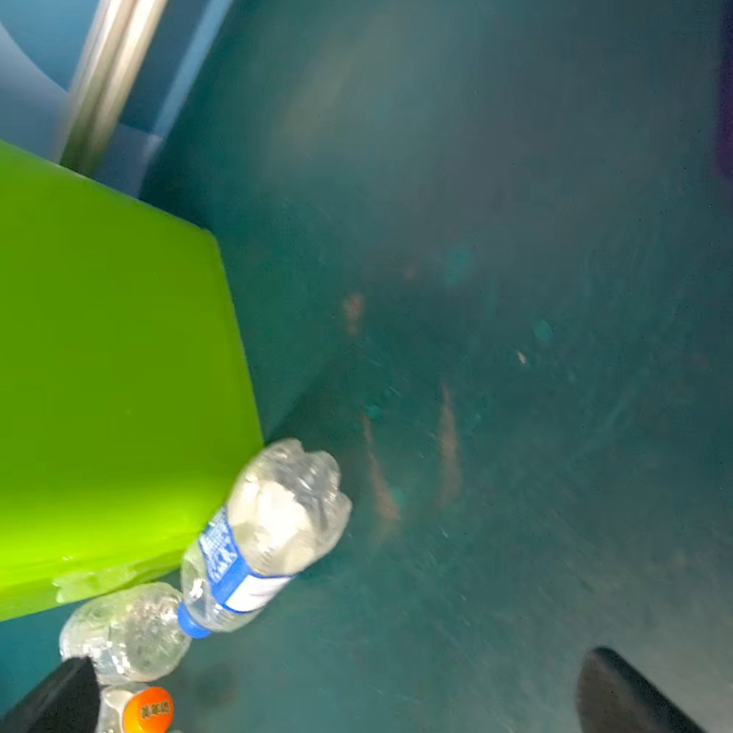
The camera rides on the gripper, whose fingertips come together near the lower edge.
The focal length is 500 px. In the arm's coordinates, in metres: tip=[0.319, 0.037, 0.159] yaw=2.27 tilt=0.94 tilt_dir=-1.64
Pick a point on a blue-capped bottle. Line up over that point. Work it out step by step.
Blue-capped bottle: at (262, 533)
Where the gripper would land: (576, 563)
Offset right in the image ~ -0.128 m
Offset up in the image ~ 0.007 m
Image right, in the arm's axes = (cos(yaw), sin(yaw)) = (cos(2.27), sin(2.27)) = (-0.644, 0.765)
Image up, in the arm's axes = (-sin(yaw), cos(yaw)) = (-0.765, -0.644)
Move = offset right * image right + offset up * image up = -0.128 * (-0.644, 0.765) + 0.007 * (-0.765, -0.644) = (0.077, -0.102) m
Target = tip + move = (0.319, 0.037) + (0.077, -0.102) = (0.396, -0.065) m
Distance to move = sqrt(0.077**2 + (-0.102)**2) = 0.128 m
Lined up to begin with (within 0.02 m)? 0.128 >= 0.02, so no
